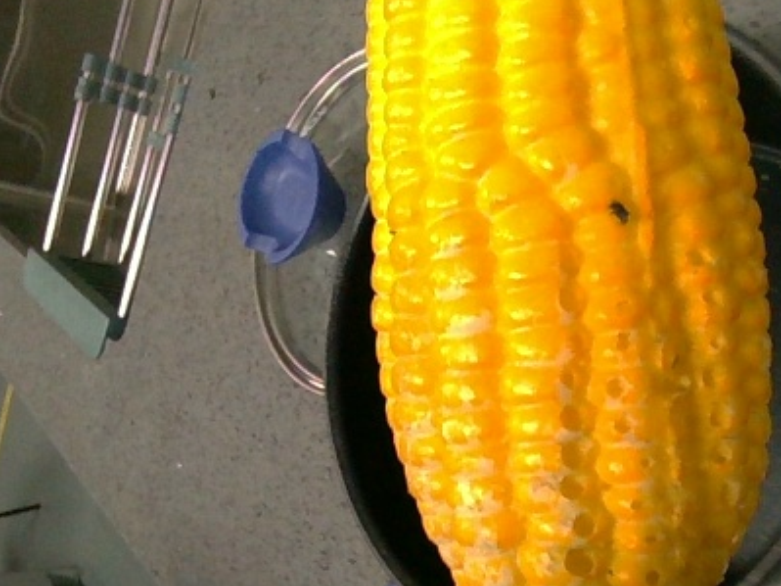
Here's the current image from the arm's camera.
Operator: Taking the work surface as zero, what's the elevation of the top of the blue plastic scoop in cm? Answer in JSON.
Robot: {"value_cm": 5.4}
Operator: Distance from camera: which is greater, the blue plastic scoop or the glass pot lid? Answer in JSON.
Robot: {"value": "glass pot lid"}
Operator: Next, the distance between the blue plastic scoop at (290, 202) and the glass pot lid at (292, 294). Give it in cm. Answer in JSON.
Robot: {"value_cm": 8.0}
